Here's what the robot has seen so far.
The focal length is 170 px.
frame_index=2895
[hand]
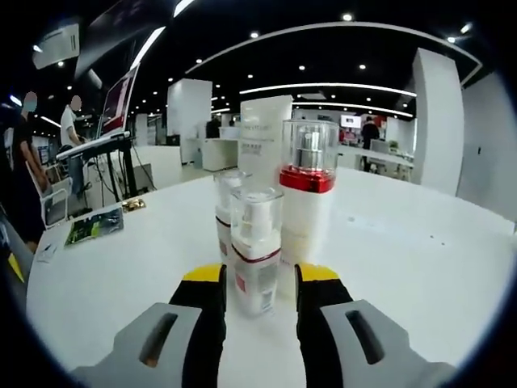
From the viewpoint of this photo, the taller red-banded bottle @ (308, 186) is 0.1 metres away.
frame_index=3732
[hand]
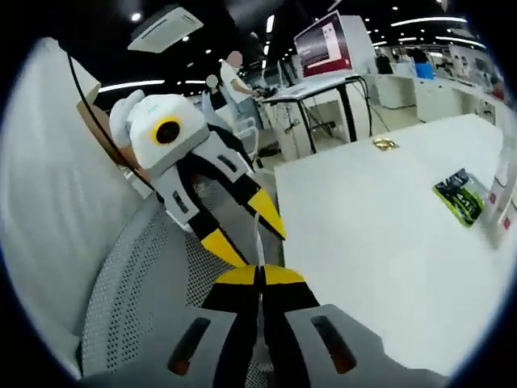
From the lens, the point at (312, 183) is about 0.4 metres away.
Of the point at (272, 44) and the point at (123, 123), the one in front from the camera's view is the point at (123, 123).
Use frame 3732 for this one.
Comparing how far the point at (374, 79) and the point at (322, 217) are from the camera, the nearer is the point at (322, 217).
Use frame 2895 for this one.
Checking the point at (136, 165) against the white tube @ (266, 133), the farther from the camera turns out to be the point at (136, 165).
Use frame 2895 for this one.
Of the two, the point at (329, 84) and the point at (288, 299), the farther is the point at (329, 84).
